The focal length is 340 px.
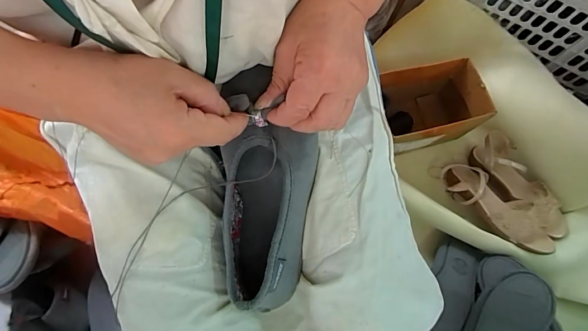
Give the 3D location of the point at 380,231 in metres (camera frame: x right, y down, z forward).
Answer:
(0.083, 0.063, 0.329)

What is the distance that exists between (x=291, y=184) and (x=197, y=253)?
0.353ft

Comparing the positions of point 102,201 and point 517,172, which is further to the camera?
point 517,172

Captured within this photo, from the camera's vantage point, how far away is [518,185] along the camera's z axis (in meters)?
0.77

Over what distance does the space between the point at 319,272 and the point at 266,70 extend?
19.7cm

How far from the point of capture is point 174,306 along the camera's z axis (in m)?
0.30

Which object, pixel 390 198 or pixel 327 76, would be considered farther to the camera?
pixel 390 198

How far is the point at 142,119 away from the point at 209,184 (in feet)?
0.46

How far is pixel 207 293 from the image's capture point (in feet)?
1.02

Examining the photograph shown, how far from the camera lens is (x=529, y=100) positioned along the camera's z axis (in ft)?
2.46

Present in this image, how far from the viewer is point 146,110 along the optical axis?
0.23 m

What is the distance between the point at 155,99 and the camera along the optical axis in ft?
0.76

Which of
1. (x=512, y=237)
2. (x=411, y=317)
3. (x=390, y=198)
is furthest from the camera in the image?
(x=512, y=237)

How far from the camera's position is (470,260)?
691 mm

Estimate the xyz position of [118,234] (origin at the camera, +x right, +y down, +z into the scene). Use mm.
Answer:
(-161, 63, 315)

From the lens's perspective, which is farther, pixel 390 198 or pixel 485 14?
pixel 485 14

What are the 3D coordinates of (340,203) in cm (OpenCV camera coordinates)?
(4.5, 3.6, 33.1)

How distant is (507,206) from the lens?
72.4cm

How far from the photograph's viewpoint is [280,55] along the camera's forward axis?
284 mm

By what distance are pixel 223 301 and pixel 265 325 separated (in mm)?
73

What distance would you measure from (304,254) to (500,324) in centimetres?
46.7

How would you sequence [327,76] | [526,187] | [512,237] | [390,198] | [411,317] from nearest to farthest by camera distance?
[327,76] < [411,317] < [390,198] < [512,237] < [526,187]

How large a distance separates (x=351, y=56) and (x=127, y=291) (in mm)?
283
